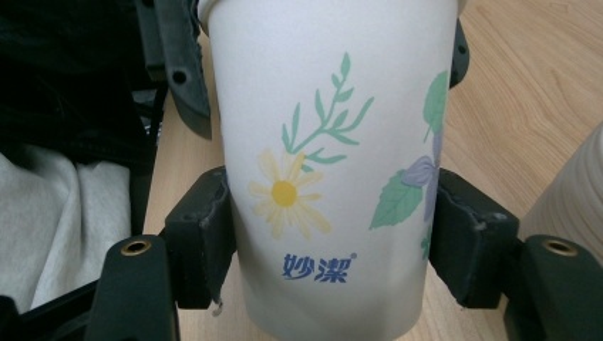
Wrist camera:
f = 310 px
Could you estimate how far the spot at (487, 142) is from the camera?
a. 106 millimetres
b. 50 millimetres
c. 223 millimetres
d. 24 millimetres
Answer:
c. 223 millimetres
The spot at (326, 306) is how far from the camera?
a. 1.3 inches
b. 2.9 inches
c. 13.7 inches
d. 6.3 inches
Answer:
b. 2.9 inches
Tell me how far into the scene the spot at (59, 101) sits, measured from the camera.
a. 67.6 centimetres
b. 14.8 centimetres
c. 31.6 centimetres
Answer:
c. 31.6 centimetres
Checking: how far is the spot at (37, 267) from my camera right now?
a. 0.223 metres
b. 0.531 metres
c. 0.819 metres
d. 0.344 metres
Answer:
a. 0.223 metres
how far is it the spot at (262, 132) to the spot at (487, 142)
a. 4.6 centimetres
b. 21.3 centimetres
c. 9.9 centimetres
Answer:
b. 21.3 centimetres
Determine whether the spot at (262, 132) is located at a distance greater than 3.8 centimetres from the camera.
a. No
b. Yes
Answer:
b. Yes
